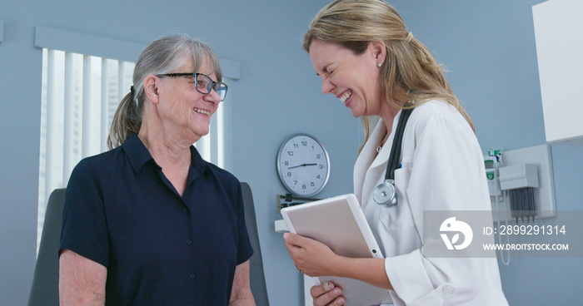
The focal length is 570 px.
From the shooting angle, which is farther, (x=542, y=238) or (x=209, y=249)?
(x=542, y=238)

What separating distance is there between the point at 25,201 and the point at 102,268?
5.69ft

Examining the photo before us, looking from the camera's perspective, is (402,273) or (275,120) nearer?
(402,273)

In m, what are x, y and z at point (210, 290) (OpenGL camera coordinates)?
(-0.23, -0.38, -1.58)

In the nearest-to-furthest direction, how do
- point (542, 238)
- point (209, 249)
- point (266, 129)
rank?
point (209, 249)
point (542, 238)
point (266, 129)

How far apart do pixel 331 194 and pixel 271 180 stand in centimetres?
51

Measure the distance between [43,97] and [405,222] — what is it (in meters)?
2.43

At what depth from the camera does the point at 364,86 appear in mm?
1530

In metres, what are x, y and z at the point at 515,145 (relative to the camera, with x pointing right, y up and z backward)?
(1.13, 0.04, -2.87)

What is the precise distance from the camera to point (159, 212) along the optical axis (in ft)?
5.10

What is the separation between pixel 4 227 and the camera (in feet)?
9.29

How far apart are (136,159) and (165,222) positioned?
0.20 meters

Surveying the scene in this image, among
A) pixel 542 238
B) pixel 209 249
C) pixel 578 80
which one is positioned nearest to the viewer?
pixel 209 249

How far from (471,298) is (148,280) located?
0.80 metres

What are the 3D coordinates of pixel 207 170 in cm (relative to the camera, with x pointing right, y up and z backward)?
(-26, -6, -179)

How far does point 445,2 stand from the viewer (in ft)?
11.4

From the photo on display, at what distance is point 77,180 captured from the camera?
58.3 inches

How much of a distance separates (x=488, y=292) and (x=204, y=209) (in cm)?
83

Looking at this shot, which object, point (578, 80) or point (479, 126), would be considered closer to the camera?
point (578, 80)

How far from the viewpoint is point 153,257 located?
4.85 ft

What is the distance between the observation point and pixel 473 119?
3.12 metres

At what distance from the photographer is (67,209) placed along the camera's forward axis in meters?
1.45

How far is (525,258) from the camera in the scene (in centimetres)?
277
